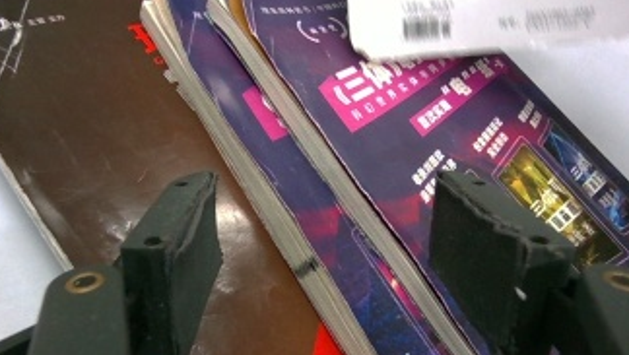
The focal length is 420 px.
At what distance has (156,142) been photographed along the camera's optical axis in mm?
150

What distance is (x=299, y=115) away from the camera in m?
0.160

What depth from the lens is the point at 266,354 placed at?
0.425ft

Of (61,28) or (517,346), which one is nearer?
(517,346)

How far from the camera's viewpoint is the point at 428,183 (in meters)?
0.174

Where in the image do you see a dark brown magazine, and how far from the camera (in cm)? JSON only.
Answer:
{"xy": [74, 132], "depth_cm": 13.8}

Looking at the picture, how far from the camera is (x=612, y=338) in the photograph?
5.6 centimetres

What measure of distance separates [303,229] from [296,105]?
1.92 inches

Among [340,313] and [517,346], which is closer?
[517,346]

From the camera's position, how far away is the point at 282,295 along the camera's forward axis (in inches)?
5.56

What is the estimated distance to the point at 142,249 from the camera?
0.064 meters

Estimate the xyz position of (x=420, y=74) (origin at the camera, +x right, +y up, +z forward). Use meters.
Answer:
(0.052, 0.051, 0.212)

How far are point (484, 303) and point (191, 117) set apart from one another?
0.123 meters

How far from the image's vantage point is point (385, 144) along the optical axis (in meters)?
0.174

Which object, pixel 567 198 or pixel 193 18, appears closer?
pixel 193 18

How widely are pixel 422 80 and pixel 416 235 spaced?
89mm

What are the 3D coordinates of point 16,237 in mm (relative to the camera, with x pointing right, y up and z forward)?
(-89, -18, 120)

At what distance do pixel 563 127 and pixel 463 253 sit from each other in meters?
0.201
